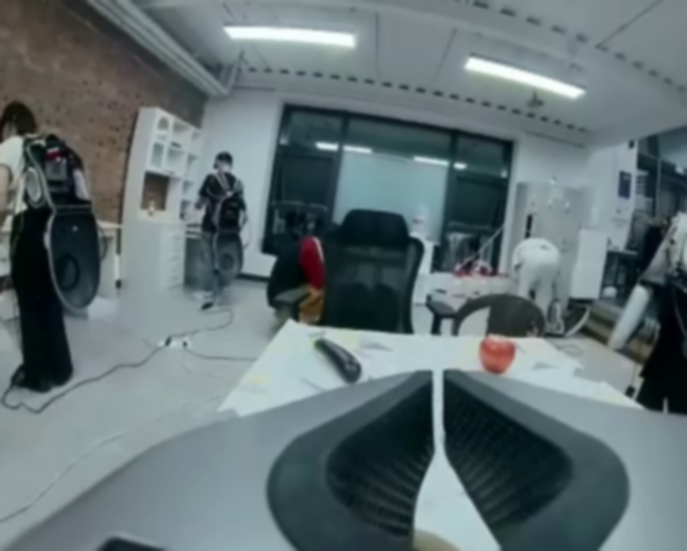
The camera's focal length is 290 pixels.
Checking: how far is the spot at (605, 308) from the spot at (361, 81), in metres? 4.52
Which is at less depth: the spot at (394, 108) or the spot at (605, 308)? spot at (605, 308)
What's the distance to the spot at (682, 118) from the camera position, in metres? 1.50
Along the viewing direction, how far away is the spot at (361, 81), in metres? 3.49
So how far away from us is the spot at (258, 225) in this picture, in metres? 4.09
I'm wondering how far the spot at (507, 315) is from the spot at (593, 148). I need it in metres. 3.99
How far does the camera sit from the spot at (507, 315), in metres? 1.49
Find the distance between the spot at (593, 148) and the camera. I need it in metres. 3.11
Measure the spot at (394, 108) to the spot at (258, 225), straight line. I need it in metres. 2.49
